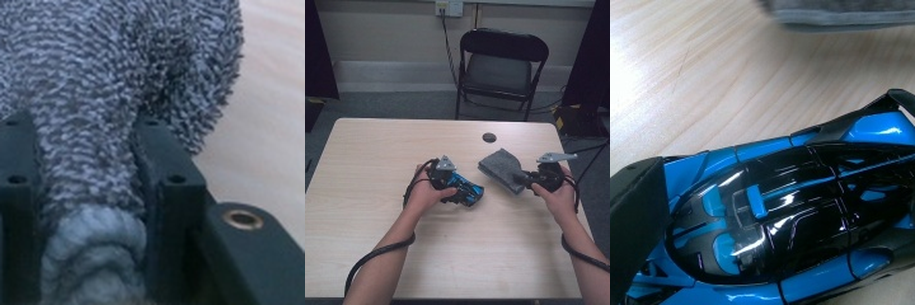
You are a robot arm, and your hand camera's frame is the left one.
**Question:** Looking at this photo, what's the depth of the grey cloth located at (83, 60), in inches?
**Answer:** 3.4 in

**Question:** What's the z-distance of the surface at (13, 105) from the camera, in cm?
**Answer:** 8.7 cm

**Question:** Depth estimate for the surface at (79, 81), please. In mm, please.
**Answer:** 84 mm

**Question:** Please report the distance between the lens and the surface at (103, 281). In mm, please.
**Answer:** 76 mm

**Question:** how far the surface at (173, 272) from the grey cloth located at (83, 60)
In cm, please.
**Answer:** 4.2 cm

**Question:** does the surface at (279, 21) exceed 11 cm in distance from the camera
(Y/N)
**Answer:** Y

